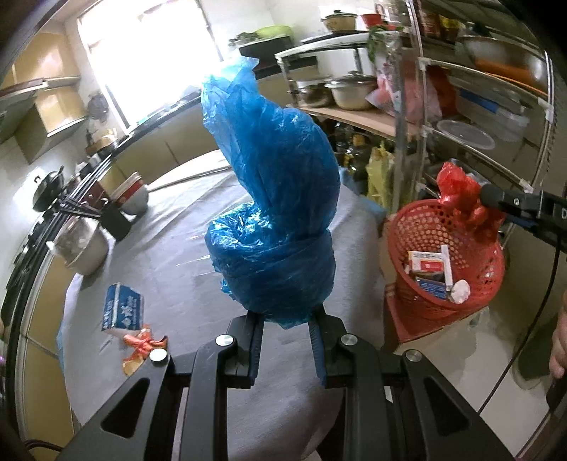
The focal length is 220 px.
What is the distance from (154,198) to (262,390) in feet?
2.103

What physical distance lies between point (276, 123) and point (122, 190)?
2.025ft

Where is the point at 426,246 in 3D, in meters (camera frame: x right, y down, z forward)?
(0.330, 0.008, 0.424)

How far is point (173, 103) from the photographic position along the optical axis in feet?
4.441

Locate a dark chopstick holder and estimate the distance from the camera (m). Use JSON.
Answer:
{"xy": [115, 220], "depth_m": 0.480}

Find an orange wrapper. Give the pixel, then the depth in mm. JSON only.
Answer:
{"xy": [141, 344], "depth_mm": 237}

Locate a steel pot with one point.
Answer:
(81, 245)

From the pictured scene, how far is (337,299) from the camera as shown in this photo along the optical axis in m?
0.241

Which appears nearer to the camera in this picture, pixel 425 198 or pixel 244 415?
pixel 244 415

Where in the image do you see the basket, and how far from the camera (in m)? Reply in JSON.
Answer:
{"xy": [418, 234], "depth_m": 0.406}

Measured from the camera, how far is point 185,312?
0.290 metres

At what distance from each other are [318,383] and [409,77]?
2.137 feet

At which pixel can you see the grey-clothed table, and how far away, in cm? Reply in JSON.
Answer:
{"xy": [170, 269], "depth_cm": 36.0}

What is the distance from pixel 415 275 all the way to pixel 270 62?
5.851 feet

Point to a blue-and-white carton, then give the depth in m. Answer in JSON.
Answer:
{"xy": [122, 306], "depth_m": 0.280}

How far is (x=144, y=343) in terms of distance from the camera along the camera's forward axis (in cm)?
23.8

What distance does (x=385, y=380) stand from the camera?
2.38 inches

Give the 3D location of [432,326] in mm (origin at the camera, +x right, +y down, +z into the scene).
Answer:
(293, 162, 329)

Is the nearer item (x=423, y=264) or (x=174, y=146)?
(x=423, y=264)

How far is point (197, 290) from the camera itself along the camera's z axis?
1.024 ft

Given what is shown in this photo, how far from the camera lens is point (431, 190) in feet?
1.685

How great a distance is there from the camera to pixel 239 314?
26.7 centimetres

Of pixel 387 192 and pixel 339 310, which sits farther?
pixel 387 192
